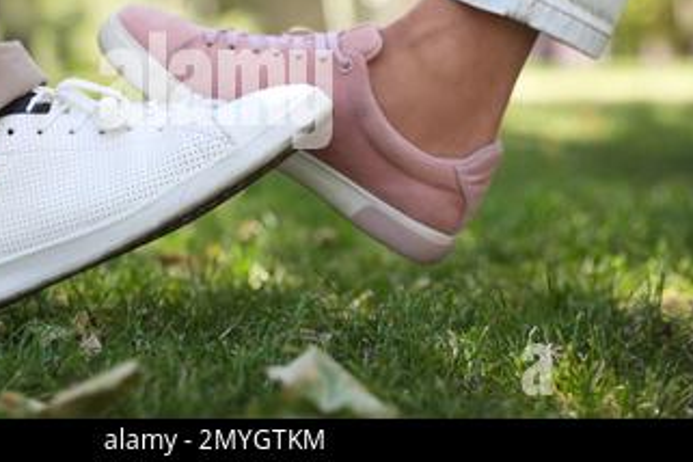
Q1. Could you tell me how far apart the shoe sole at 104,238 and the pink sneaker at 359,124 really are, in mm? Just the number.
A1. 201

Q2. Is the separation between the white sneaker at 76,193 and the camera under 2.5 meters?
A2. Yes.

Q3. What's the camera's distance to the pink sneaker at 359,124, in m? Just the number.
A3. 1.212

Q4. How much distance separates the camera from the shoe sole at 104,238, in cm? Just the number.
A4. 111.4

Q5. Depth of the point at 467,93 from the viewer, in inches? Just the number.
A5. 46.9

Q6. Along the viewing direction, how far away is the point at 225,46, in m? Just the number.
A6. 1.242

